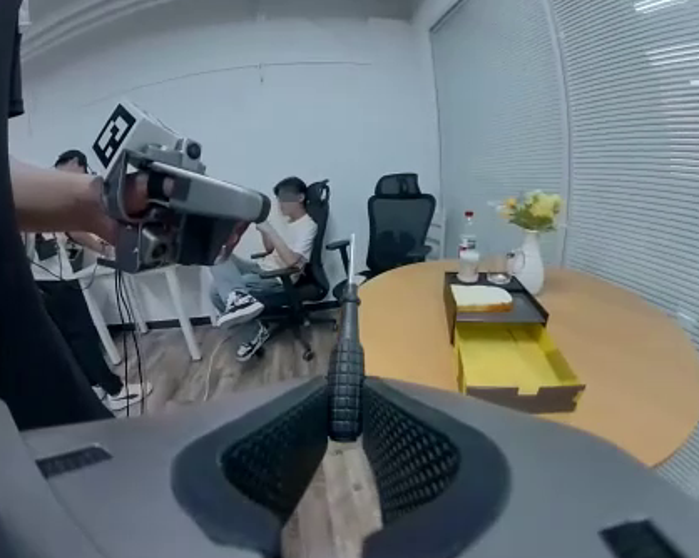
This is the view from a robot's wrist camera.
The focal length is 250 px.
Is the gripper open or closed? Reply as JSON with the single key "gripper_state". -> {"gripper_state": "closed"}
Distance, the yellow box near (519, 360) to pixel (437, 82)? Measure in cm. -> 210
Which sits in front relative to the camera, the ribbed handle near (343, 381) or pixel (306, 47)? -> ribbed handle near (343, 381)
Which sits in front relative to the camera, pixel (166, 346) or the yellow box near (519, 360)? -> yellow box near (519, 360)
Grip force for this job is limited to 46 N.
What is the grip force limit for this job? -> The grip force limit is 46 N.
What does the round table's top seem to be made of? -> Wood, or a wood-look laminate
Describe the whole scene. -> The view looks out over a gripper holding a screwdriver-like tool upright, with a round wooden table to the right carrying a box with a pulled-out drawer, a slice of bread, a bottle and a white vase of yellow flowers. On the left, someone's arm holds another handheld device with a square black-and-white marker on it. Behind them, people are sitting in an office-like room with white walls, black chairs and blinds.
